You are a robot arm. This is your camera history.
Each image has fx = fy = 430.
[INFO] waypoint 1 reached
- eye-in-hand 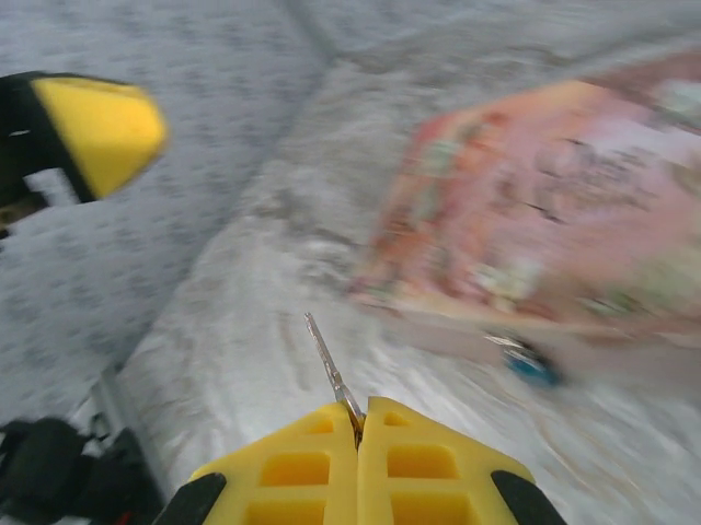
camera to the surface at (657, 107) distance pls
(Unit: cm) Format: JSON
{"result_cm": 22.9}
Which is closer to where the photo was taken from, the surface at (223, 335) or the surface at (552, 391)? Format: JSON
{"result": "surface at (552, 391)"}
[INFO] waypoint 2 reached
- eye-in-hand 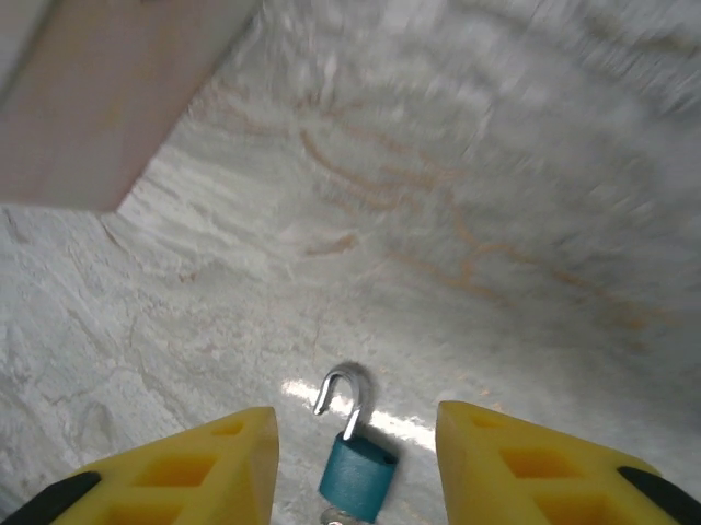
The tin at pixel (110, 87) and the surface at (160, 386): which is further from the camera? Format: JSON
{"result": "surface at (160, 386)"}
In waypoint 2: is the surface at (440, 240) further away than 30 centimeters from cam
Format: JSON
{"result": false}
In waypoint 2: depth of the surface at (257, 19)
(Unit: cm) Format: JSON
{"result_cm": 18.6}
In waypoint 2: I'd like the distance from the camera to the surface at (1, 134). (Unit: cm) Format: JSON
{"result_cm": 15.4}
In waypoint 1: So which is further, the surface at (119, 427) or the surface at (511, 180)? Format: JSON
{"result": "surface at (119, 427)"}
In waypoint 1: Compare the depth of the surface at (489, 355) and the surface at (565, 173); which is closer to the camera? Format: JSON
{"result": "surface at (565, 173)"}
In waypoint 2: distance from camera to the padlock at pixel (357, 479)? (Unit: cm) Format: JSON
{"result_cm": 15.3}
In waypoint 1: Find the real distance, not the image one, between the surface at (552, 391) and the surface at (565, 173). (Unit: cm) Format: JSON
{"result_cm": 13.5}
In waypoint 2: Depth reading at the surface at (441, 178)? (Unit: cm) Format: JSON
{"result_cm": 15.0}
